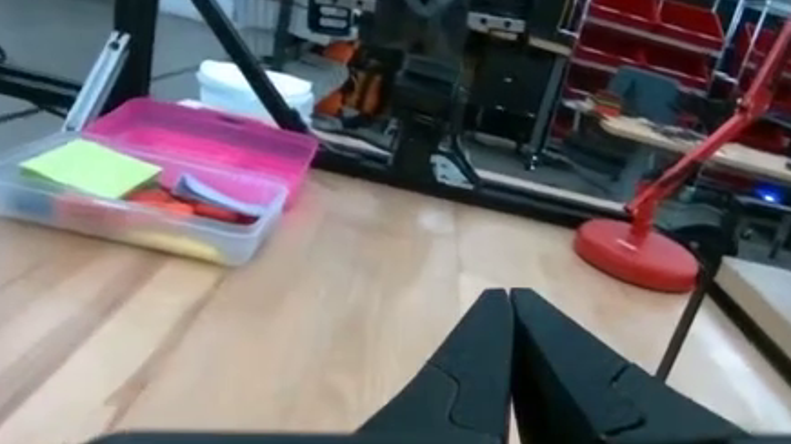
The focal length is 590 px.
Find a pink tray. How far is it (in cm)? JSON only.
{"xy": [213, 137], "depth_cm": 66.7}
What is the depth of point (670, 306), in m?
0.61
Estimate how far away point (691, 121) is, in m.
3.39
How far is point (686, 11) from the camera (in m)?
4.31
